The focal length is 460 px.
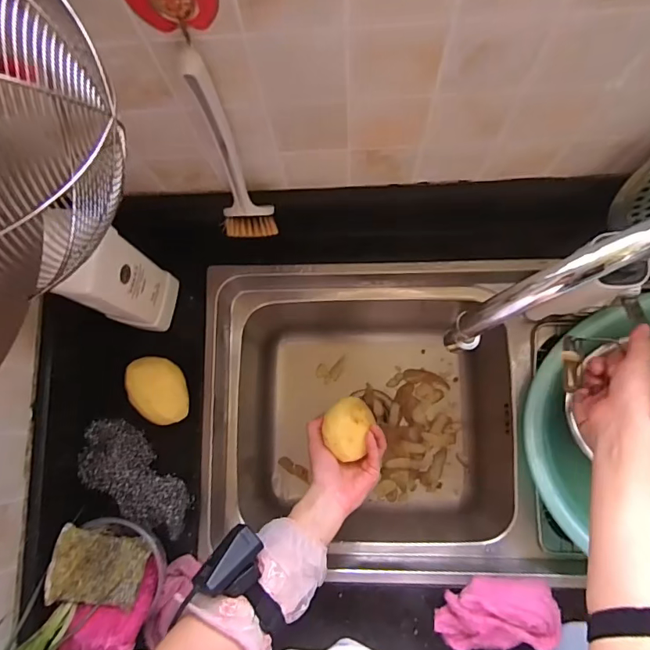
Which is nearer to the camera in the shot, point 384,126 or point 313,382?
point 384,126

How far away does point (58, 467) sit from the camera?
551 millimetres

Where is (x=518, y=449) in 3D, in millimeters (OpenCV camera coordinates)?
(265, 173, 625)

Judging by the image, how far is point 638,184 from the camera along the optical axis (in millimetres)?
517

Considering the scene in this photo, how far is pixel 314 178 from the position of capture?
0.567 meters

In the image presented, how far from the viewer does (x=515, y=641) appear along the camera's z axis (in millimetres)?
508

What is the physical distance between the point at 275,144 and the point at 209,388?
0.322 meters

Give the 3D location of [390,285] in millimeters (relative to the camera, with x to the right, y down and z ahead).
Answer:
(95, -54, 676)

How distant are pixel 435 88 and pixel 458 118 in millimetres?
51

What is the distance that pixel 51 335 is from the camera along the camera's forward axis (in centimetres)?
55.9

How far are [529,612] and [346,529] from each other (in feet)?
1.139

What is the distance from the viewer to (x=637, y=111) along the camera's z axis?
1.493 ft

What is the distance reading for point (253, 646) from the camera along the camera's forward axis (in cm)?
40.0

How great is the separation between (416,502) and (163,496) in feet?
1.448

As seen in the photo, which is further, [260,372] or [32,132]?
[260,372]

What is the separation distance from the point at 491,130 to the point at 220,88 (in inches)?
10.21

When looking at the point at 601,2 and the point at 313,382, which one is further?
the point at 313,382

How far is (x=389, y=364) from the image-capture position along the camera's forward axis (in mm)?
855

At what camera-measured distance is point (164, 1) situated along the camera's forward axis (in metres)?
0.330

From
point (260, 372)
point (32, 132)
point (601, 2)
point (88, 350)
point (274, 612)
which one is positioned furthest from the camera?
point (260, 372)

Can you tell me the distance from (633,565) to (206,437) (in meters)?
0.483

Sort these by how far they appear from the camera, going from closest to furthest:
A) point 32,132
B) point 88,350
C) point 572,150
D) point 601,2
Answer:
point 32,132 → point 601,2 → point 572,150 → point 88,350

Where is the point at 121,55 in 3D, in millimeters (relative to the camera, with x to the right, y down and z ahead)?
(-155, -203, 374)
